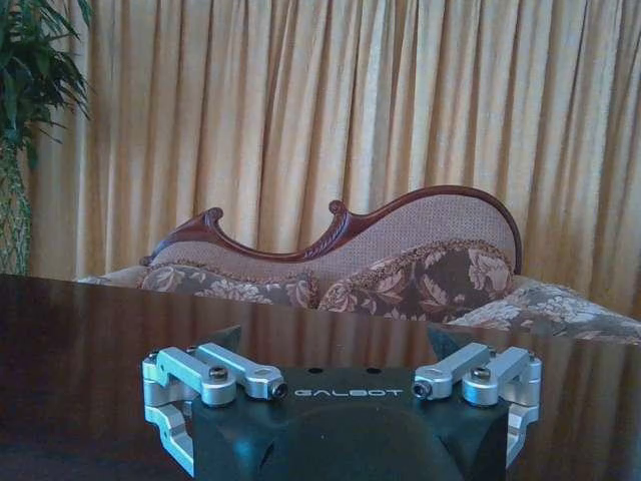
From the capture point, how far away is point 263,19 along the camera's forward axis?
7.272ft

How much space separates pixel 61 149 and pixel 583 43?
3.067 metres

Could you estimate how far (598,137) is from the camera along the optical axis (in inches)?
82.72

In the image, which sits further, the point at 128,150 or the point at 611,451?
the point at 128,150

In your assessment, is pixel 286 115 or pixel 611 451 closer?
pixel 611 451

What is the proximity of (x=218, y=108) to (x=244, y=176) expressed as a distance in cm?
43.0

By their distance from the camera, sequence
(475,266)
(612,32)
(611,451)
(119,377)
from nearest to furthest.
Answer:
(611,451) < (119,377) < (475,266) < (612,32)

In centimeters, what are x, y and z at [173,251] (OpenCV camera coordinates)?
(-64.9, 3.6, 178.5)

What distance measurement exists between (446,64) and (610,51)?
2.793 ft

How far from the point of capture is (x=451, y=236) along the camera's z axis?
162.9 cm

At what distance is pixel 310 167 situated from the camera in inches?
89.95

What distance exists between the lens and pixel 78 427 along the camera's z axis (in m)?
0.270

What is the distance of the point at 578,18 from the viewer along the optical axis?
6.850ft

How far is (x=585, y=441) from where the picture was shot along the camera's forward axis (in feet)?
0.979

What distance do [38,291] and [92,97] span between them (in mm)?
2238

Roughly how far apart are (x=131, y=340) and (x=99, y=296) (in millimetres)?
188

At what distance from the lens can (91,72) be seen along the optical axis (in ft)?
7.664

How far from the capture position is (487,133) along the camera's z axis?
2188 millimetres

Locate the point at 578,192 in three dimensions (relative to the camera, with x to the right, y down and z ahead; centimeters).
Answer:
(146.1, -28.0, 216.5)

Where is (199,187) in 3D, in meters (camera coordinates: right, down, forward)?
(-0.702, -0.334, 2.364)

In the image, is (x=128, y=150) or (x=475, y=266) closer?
(x=475, y=266)

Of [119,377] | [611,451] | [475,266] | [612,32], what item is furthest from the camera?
[612,32]

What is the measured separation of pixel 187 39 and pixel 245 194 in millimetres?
966
